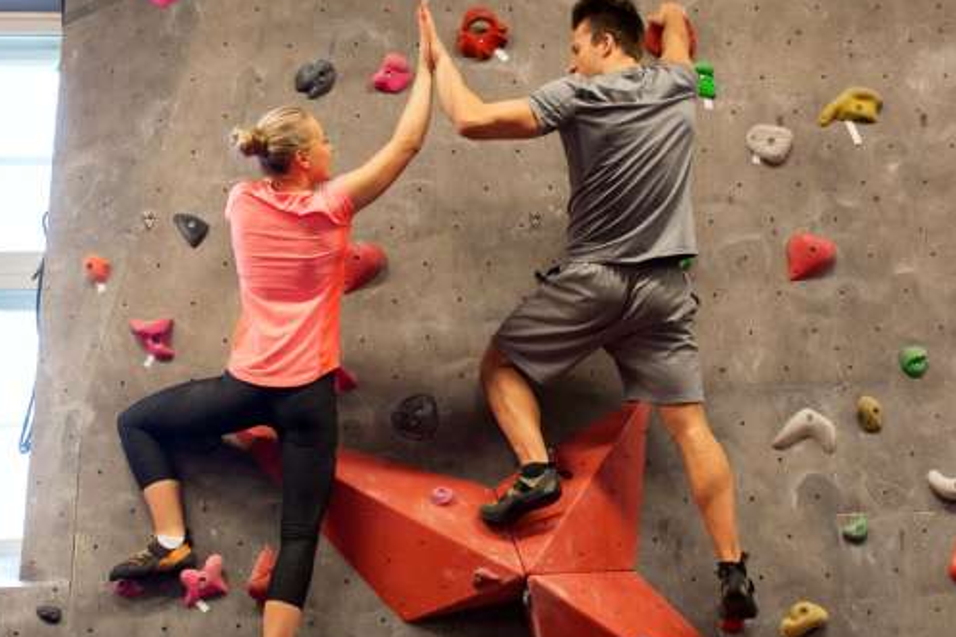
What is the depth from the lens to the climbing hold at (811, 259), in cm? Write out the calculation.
Opposite edges: (786, 254), (837, 254)
Actual size parallel to the image plane ≈ 12.6 cm
Apparent size = 837 - 786 = 51 px
Focal length ≈ 1450 px
Depth = focal length × actual size / apparent size = 1450 × 12.6 / 51 = 358.2 cm
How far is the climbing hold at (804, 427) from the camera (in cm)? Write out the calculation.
Opposite edges: (770, 442), (836, 444)
Actual size parallel to the image plane ≈ 15.9 cm
Apparent size = √((836 - 770)² + (444 - 442)²) = 66 px
Depth = focal length × actual size / apparent size = 1450 × 15.9 / 66 = 349.3 cm
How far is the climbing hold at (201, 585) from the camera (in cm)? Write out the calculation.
Opposite edges: (206, 557), (206, 608)
Actual size parallel to the image plane ≈ 11.5 cm
Apparent size = 608 - 557 = 51 px
Depth = focal length × actual size / apparent size = 1450 × 11.5 / 51 = 327.0 cm
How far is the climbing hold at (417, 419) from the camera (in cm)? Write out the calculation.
Opposite edges: (390, 416), (439, 416)
Actual size parallel to the image plane ≈ 11.5 cm
Apparent size = 439 - 390 = 49 px
Depth = focal length × actual size / apparent size = 1450 × 11.5 / 49 = 340.3 cm
